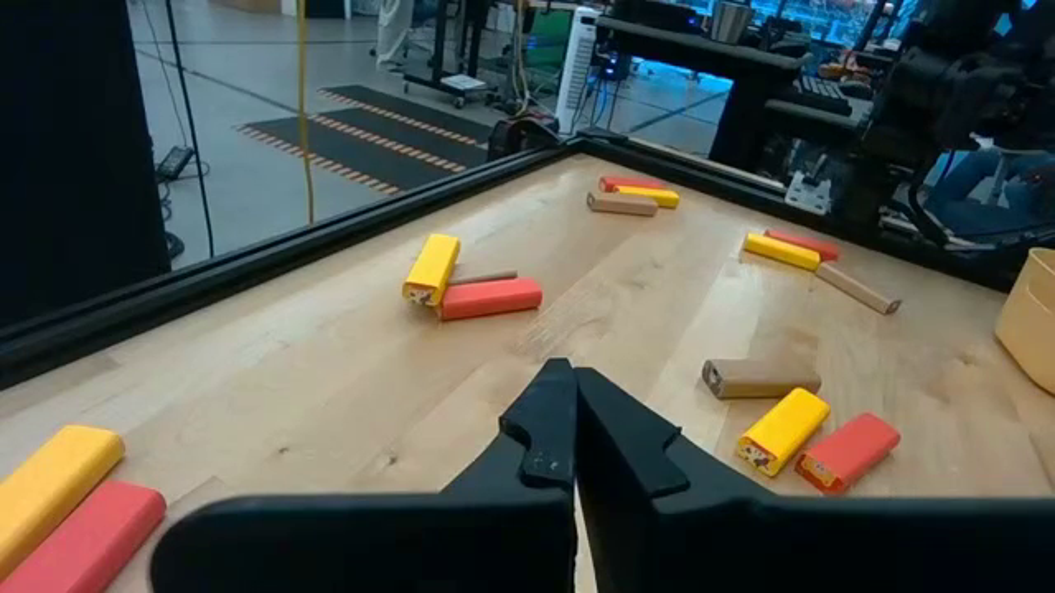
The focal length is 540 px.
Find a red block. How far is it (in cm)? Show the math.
Pixel: (478, 298)
Endpoints: (443, 304), (541, 290)
Size in pixels = √((541 - 443)² + (304 - 290)²) = 99 px
Real size ≈ 7.3 cm
Depth = focal length · real size / size in pixels = 540 · 7.3 / 99 = 39.8 cm
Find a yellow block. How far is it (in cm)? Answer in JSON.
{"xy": [53, 480], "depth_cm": 20.2}
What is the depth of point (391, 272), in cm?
40.1
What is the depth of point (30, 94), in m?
1.049
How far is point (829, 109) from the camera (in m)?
1.102
